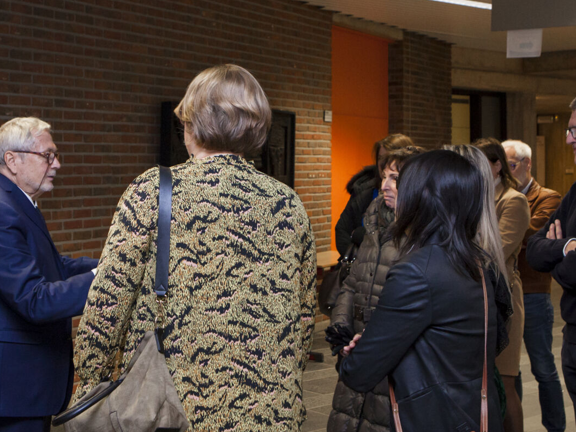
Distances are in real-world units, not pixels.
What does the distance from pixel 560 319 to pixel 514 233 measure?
763 centimetres

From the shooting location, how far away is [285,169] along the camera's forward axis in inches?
340

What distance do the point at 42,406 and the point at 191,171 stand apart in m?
1.30

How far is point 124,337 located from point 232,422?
33cm

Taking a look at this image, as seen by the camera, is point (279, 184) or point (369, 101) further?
point (369, 101)

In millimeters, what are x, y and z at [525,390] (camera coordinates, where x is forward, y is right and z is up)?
(6983, 1867, -1378)

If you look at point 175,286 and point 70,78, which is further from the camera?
point 70,78

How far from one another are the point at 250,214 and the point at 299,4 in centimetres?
724

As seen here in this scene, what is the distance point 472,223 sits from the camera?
263cm

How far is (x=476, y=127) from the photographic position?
14.2m

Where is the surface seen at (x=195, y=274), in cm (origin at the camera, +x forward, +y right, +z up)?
(202, -22, -14)

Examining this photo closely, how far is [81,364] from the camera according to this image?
6.59 feet

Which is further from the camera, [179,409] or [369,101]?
[369,101]

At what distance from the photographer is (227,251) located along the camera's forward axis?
2.05 meters

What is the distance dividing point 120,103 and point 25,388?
4.04 metres

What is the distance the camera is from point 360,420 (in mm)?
3290

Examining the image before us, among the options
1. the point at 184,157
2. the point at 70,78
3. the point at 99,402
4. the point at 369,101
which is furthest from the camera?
the point at 369,101

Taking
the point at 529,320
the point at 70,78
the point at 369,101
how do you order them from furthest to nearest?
1. the point at 369,101
2. the point at 70,78
3. the point at 529,320

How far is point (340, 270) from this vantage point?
157 inches

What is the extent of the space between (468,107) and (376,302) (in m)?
11.5

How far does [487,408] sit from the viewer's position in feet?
8.57

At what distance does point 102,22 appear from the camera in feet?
21.0

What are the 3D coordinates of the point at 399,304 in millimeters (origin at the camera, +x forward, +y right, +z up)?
(2448, 309, -246)
